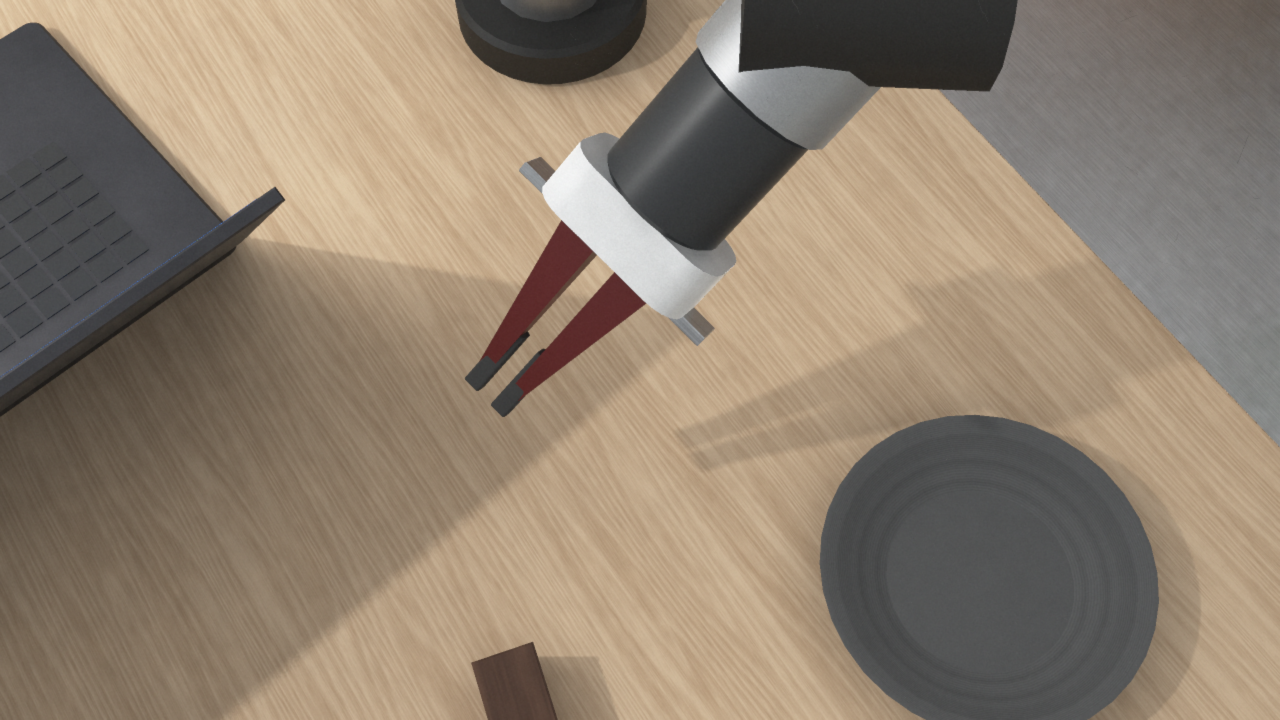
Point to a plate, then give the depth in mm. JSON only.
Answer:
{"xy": [988, 573], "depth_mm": 760}

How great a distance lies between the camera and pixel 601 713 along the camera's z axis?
72.9 cm

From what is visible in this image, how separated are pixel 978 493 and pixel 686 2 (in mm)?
402

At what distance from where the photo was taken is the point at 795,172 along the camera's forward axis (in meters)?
0.885

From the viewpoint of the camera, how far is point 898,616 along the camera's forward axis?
74.9cm

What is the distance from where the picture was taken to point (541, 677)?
2.314 ft

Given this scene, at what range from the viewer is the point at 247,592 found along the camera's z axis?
0.760m

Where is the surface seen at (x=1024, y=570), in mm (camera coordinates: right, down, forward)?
(215, 118, 760)

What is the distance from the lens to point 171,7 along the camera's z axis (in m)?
0.948

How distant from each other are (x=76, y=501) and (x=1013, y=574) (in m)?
0.537

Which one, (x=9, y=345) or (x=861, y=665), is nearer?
(x=861, y=665)

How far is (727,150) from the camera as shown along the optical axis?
0.592 m

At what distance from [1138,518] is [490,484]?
1.199ft

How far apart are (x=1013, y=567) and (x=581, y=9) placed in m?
0.449

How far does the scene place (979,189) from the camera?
879 mm

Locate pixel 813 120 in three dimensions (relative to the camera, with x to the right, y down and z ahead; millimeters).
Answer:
(75, -103, 584)

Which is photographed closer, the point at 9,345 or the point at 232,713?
the point at 232,713

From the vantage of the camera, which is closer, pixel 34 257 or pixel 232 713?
pixel 232 713
